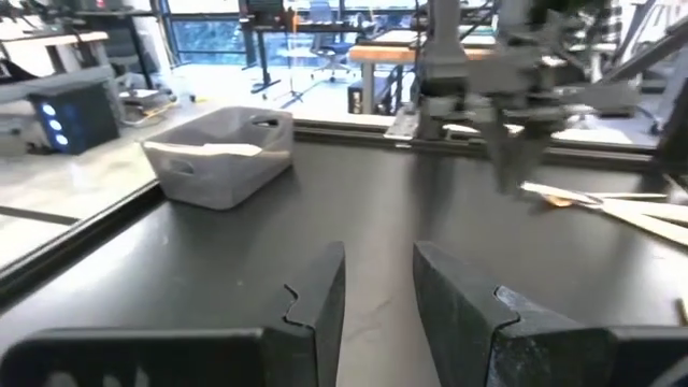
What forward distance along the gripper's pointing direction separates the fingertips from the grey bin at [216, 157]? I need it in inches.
12.9 inches
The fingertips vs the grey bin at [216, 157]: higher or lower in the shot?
lower
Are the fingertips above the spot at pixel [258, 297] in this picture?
yes
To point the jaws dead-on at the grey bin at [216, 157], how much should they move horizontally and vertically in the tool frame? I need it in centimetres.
17.4 centimetres left / 4.6 centimetres down
